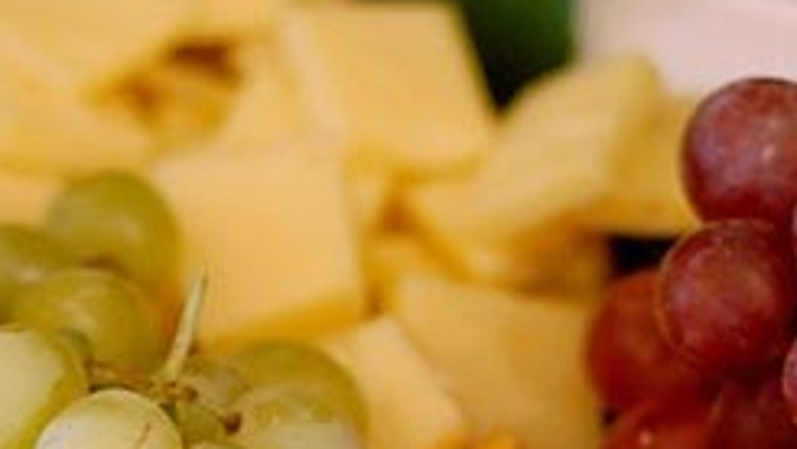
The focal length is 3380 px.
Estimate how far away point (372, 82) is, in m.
0.529
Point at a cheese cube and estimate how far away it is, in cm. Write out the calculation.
Position in the image: (268, 239)
Edges: (213, 144), (323, 330)
Size in the image = sqrt((323 - 213)**2 + (330 - 144)**2) = 216 px
Physical size ~ 3.2 cm
Distance from the camera = focal length * physical size / size in the image = 3380 * 3.2 / 216 = 50.1 cm
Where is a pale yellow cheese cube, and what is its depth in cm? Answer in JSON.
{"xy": [512, 369], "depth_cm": 50.0}
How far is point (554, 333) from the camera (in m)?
0.508
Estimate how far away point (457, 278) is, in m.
0.520
